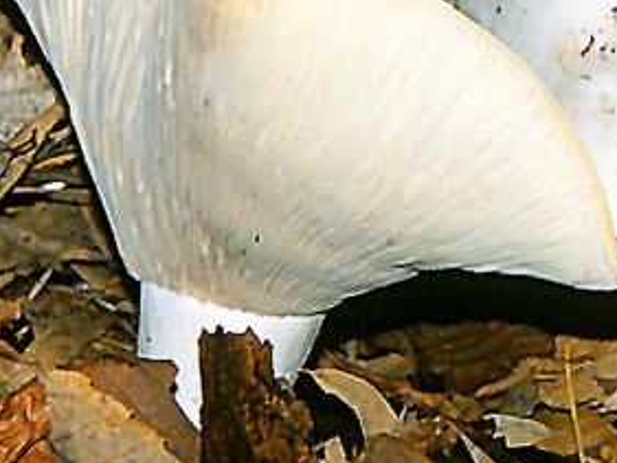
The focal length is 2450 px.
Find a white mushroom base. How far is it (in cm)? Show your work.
Pixel: (194, 317)
Edges: (137, 332), (312, 343)
Apparent span = sqrt((312 - 137)^2 + (343 - 332)^2) = 175 px
Real span: about 2.6 cm
Depth = focal length * real span / apparent span = 2450 * 2.6 / 175 = 36.4 cm
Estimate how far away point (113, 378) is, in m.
0.356
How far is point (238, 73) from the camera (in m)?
0.317
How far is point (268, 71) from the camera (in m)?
0.314
